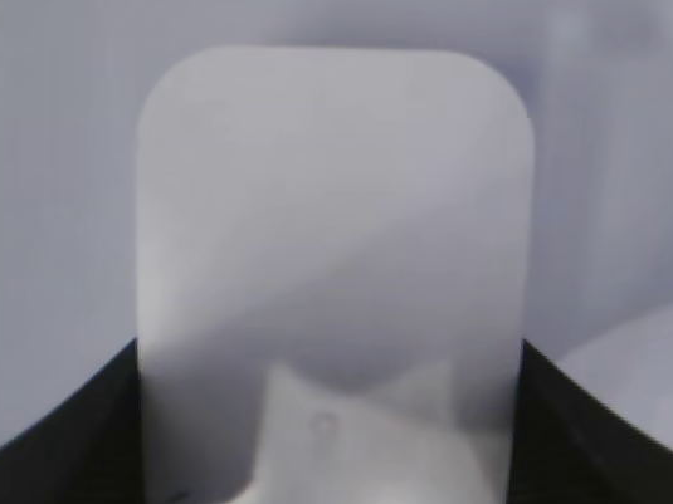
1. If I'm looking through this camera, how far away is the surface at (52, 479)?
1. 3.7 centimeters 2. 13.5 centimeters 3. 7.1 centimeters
3.
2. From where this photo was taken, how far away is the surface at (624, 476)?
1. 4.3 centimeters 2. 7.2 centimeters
2.
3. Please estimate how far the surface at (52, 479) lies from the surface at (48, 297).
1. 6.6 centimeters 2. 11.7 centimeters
1.
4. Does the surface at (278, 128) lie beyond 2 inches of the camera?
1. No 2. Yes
2.
